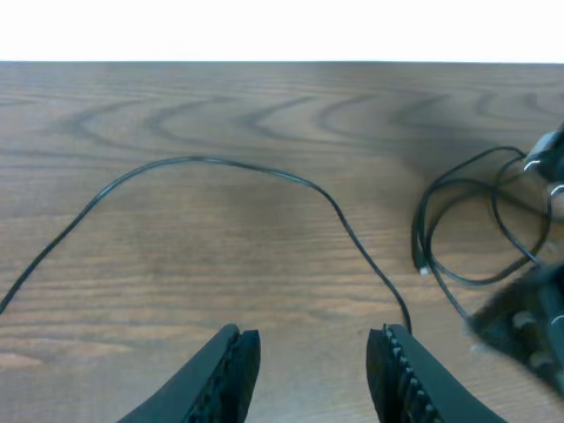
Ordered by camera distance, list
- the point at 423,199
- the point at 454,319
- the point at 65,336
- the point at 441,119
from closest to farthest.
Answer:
1. the point at 65,336
2. the point at 454,319
3. the point at 423,199
4. the point at 441,119

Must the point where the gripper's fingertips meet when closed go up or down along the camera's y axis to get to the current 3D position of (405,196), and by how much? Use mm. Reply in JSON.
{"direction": "up", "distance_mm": 52}

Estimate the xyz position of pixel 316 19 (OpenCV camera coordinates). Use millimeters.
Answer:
(44, -242, 477)

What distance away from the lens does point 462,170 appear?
48.2cm

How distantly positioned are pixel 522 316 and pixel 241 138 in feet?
1.17

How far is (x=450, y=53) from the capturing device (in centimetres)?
55.3

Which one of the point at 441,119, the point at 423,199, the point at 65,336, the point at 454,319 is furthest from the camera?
the point at 441,119

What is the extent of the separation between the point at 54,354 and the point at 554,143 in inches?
16.25

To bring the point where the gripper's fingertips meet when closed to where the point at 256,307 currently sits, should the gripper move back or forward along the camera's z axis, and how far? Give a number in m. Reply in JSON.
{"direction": "forward", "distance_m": 0.290}

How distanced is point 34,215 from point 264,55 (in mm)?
334

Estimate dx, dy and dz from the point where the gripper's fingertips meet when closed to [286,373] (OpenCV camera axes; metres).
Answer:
(-0.003, 0.120, 0.267)

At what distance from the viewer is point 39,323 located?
362 millimetres

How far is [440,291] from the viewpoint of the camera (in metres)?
0.41

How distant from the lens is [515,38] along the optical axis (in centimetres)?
53.8

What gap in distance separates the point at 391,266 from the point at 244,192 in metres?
0.18

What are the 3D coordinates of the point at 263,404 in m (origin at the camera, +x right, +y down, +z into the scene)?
(-0.016, 0.176, 0.349)

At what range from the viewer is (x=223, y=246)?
1.342 ft

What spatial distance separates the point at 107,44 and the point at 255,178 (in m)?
0.24

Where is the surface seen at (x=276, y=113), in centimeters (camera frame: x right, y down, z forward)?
(-0.6, -12.5, 49.0)

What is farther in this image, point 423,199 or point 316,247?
point 423,199

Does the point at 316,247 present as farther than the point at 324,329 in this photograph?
Yes

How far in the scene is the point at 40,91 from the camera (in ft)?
1.54

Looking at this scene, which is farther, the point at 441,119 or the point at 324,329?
the point at 441,119

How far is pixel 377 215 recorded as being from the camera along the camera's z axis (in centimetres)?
44.3

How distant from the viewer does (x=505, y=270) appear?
0.43 m

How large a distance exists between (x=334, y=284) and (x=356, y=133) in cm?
20.4

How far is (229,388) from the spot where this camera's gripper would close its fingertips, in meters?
0.04
